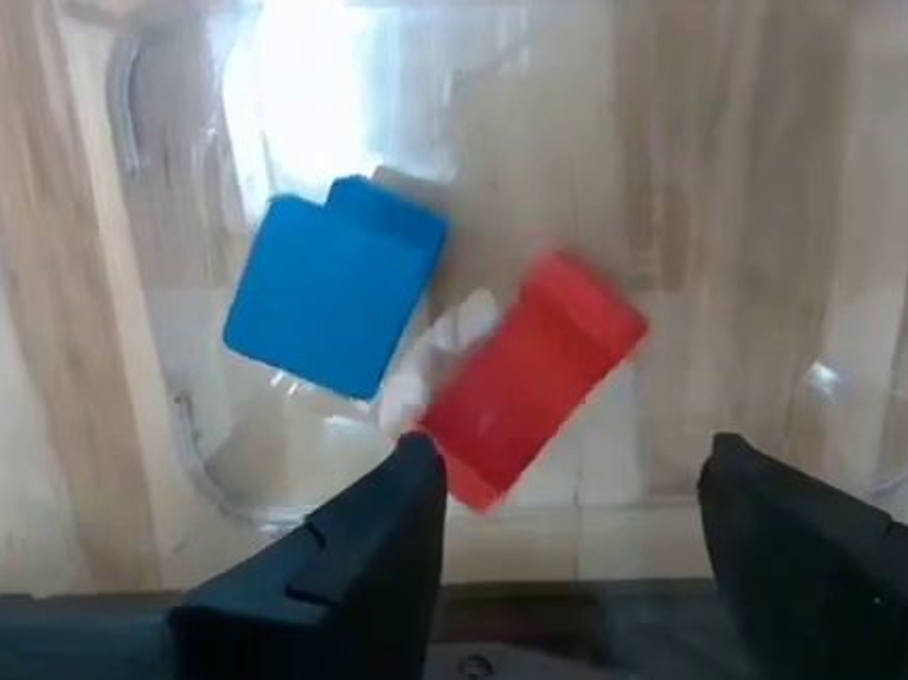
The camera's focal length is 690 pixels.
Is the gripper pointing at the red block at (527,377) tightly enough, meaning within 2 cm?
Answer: yes
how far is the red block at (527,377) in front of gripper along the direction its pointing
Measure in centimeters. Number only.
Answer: 4.8
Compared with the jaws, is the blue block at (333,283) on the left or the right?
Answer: left
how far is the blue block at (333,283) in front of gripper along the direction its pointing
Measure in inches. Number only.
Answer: 0.8
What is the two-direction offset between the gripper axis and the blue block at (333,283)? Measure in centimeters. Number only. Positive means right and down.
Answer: -4.1, -2.5
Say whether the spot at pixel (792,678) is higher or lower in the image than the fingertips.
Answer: lower
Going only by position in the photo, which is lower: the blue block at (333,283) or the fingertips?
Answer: the fingertips
